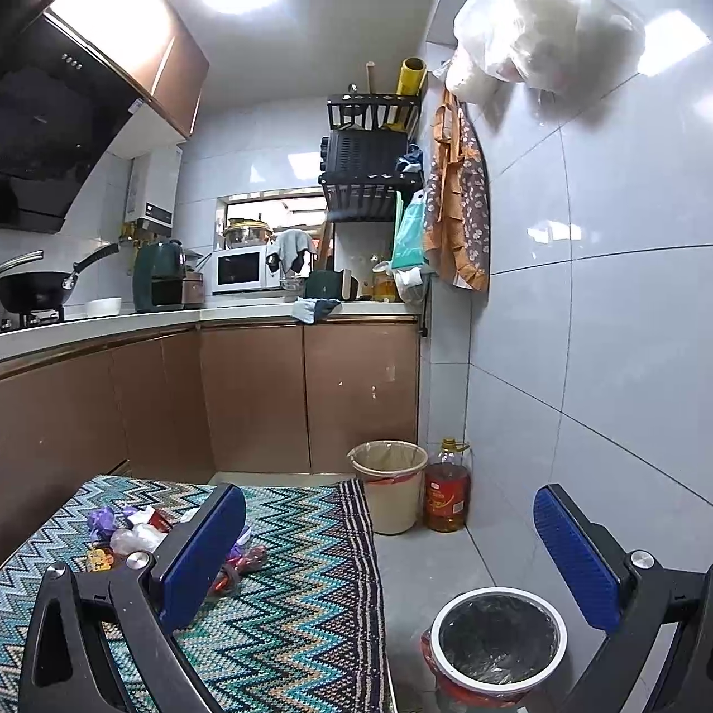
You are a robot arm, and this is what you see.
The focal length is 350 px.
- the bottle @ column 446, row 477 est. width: 160 millimeters
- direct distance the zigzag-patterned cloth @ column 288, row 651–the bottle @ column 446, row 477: 941 millimeters
